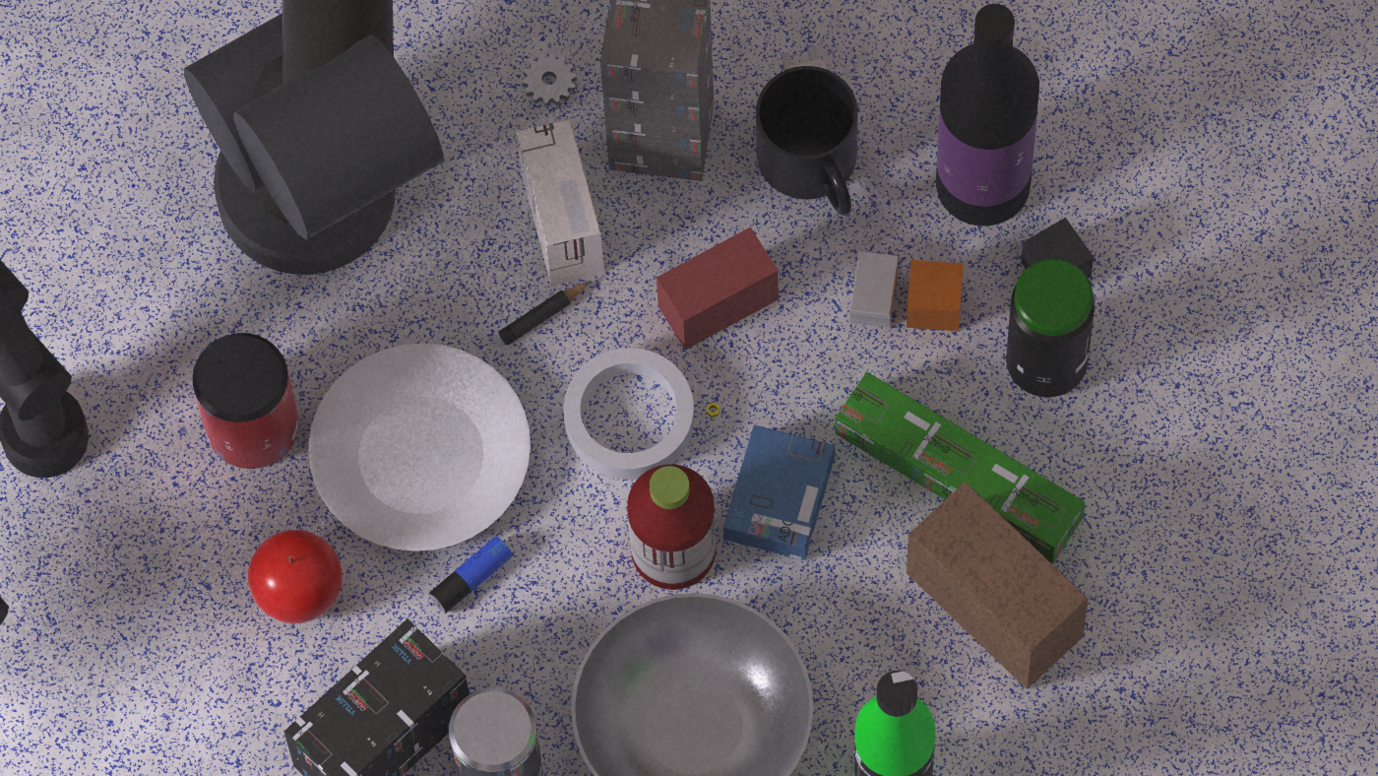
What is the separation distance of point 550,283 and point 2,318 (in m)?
0.525

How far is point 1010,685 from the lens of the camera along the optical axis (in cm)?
432.4

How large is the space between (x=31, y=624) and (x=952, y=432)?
73.3 centimetres

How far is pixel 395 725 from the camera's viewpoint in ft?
13.878

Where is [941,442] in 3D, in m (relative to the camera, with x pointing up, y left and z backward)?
(-0.043, -0.197, -4.359)

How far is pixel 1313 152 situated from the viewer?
4485mm

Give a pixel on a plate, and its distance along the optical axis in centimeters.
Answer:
[419,447], 440.2 centimeters

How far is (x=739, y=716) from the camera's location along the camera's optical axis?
4315mm

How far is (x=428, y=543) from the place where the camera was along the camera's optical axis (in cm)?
435.4

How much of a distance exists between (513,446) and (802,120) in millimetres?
365

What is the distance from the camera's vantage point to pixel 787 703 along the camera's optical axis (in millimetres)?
4296

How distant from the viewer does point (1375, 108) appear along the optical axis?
449.7 centimetres

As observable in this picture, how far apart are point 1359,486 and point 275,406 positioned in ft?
2.787

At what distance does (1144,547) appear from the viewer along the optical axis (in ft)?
14.317

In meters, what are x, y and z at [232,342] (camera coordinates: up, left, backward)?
(0.035, 0.353, -4.324)

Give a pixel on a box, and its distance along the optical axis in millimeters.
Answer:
[957, 463], 4352 millimeters
